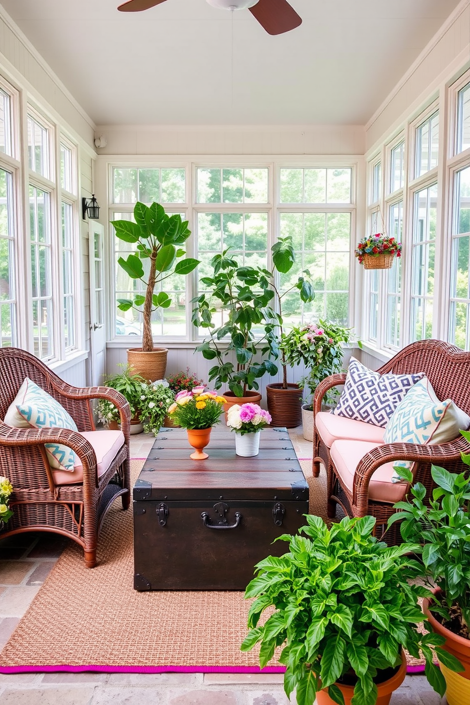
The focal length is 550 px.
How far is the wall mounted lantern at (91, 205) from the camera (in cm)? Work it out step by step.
Edges: (92, 194), (92, 219)
Real span ~ 25.3 cm
Apparent span = 219 - 194 = 25 px
Depth = focal length * real span / apparent span = 550 * 25.3 / 25 = 556.6 cm
